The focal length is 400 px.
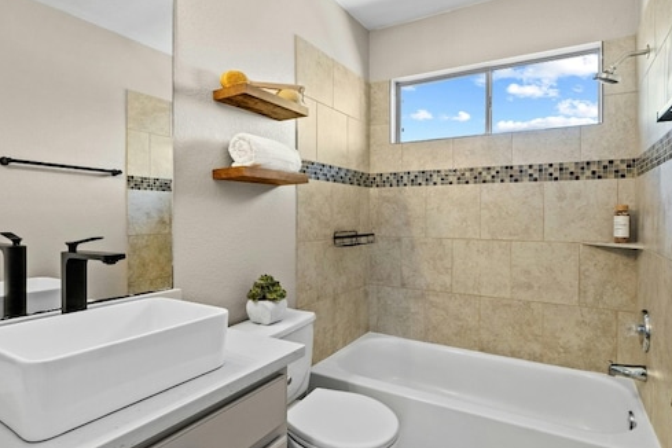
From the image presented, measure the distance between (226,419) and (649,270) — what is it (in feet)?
6.29

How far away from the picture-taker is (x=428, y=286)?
278 centimetres

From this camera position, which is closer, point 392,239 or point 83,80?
point 83,80

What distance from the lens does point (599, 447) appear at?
5.24 feet

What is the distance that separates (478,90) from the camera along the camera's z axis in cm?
268

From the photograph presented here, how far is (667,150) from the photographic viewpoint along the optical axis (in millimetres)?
1519

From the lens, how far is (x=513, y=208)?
248 cm

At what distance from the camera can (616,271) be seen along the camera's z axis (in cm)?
221

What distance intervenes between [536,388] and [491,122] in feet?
5.47

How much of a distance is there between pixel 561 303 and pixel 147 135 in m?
2.36

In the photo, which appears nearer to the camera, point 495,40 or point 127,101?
point 127,101

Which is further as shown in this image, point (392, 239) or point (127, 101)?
point (392, 239)

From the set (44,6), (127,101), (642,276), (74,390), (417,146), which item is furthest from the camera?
(417,146)

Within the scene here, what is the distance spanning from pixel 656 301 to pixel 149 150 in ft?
6.97

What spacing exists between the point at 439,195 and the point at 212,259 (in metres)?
1.60

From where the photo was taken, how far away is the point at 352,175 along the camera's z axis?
277 centimetres

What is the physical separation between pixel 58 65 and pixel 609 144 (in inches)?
102

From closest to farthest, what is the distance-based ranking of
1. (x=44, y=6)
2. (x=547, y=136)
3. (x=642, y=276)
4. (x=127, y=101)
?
(x=44, y=6) < (x=127, y=101) < (x=642, y=276) < (x=547, y=136)

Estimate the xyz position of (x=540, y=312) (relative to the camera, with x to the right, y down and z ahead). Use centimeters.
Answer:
(125, 54, 243)

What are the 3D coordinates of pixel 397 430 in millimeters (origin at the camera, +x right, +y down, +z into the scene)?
(244, 802, 1581)

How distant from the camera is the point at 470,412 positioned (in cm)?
185

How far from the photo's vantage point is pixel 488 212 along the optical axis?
256cm

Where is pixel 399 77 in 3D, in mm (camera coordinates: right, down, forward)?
(463, -1064, 2865)
